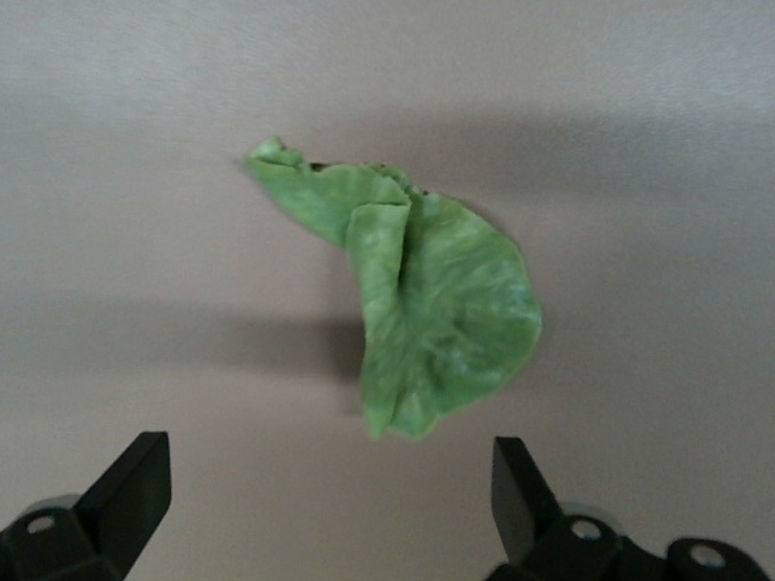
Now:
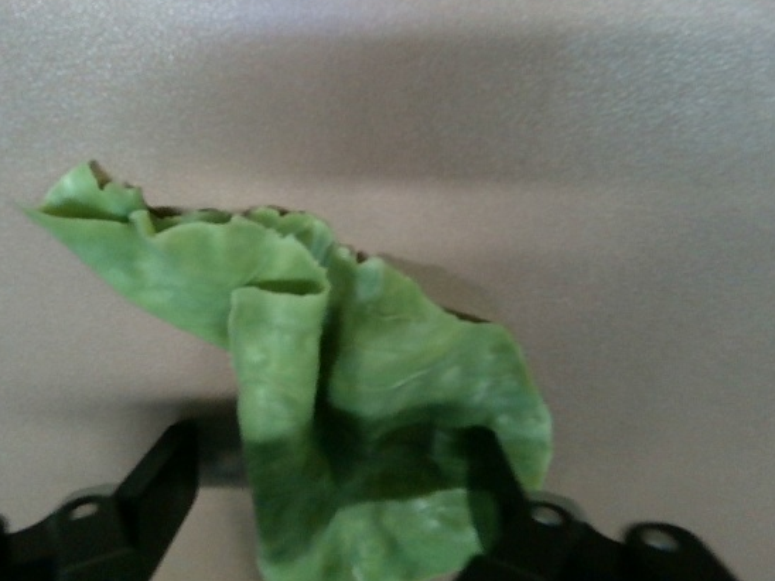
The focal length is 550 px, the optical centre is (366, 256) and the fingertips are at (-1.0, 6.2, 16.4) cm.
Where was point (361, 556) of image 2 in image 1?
[418, 387]
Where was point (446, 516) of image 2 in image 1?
[472, 364]
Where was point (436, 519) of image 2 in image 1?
[466, 365]
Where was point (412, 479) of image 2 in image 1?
[453, 337]
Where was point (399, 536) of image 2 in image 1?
[442, 375]
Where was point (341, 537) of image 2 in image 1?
[408, 372]
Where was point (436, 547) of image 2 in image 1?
[464, 385]
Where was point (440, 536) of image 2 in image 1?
[468, 377]
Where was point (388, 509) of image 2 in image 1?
[437, 356]
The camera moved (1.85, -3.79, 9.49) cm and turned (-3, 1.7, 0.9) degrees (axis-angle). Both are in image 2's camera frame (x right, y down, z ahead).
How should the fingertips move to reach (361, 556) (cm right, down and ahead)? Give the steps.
Match in image 1: (418, 387)
Lens distortion: small
Without the rotation = (418, 387) rotated by (3, -1.7, -0.9) degrees = (403, 356)
Disparity in y = 356 - 556 = -200 px
Pixels from centre = 356 - 256 = 100 px
Depth = (focal length * move down - pixels from centre * move ahead) / disparity = (550 * (-3.79) - 100 * 9.49) / (-200) = (-2084.5 - 949) / (-200) = -3033.5 / (-200) = 15.2 cm
Right of the camera = (x - centre x) * depth / focal length = (361 - 366) * 15.2 / 550 = -0.1 cm
Down from the camera = (y - centre y) * depth / focal length = (556 - 256) * 15.2 / 550 = 8.3 cm
Offset = (right, down, depth) - fingertips = (-0.1, 8.3, 15.2) - (-1.0, 6.2, 16.4) = (0.9, 2.1, -1.2) cm
Between the fingers? no
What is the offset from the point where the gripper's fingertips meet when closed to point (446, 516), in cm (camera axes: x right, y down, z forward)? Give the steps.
Match in image 1: (472, 364)
Lens distortion: small
Without the rotation = (472, 364) rotated by (3, -1.7, -0.9) degrees = (456, 332)
Disparity in y = 332 - 516 = -184 px
Pixels from centre = 332 - 256 = 76 px
Depth = (focal length * move down - pixels from centre * move ahead) / disparity = (550 * (-3.79) - 76 * 9.49) / (-184) = (-2084.5 - 721.24) / (-184) = -2805.74 / (-184) = 15.2 cm
Right of the camera = (x - centre x) * depth / focal length = (446 - 366) * 15.2 / 550 = 2.2 cm
Down from the camera = (y - centre y) * depth / focal length = (516 - 256) * 15.2 / 550 = 7.2 cm
Offset = (right, down, depth) - fingertips = (2.2, 7.2, 15.2) - (-1.0, 6.2, 16.4) = (3.2, 1.0, -1.2) cm
Between the fingers? maybe
